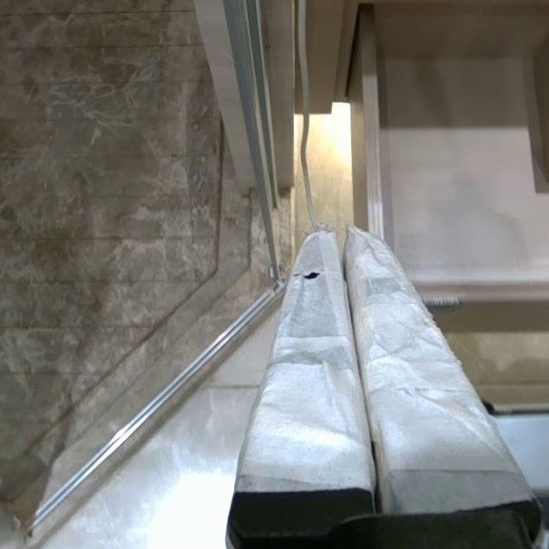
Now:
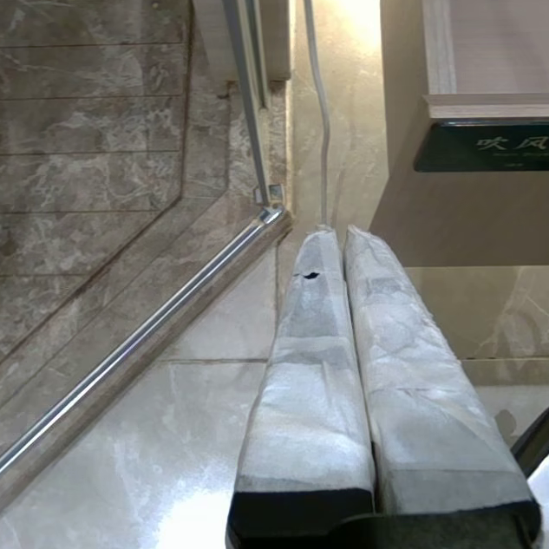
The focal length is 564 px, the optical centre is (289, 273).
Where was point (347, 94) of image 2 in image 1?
[334, 194]
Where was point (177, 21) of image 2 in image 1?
[212, 138]
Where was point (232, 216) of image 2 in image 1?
[253, 286]
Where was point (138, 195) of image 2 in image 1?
[186, 269]
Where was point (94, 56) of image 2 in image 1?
[152, 165]
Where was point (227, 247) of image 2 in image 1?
[250, 308]
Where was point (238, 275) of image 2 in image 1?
[257, 326]
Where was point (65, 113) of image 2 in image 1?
[133, 207]
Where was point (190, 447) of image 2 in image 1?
[224, 446]
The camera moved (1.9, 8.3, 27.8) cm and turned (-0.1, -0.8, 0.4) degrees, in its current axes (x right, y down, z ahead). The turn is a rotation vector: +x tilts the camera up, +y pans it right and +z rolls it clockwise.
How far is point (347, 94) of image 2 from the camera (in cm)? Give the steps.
In image 1: (334, 194)
Lens distortion: small
Corrected for the turn = (334, 194) rotated by (0.1, 0.8, -0.4) degrees = (341, 193)
Shift in y = 193 - 94 = 99 px
Pixels from centre = 193 - 273 = -80 px
Depth = (focal length · move down - pixels from centre · move ahead) / shift = (564 · 8.3 - (-80) · 27.8) / 99 = (4681.2 - (-2224)) / 99 = 6905.2 / 99 = 69.7 cm
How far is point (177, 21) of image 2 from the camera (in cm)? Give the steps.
In image 1: (212, 138)
Lens distortion: small
Corrected for the turn = (212, 138) rotated by (0.1, 0.8, -0.4) degrees = (219, 138)
Shift in y = 138 - 21 = 117 px
Pixels from centre = 138 - 273 = -135 px
Depth = (focal length · move down - pixels from centre · move ahead) / shift = (564 · 8.3 - (-135) · 27.8) / 117 = (4681.2 - (-3753)) / 117 = 8434.2 / 117 = 72.1 cm
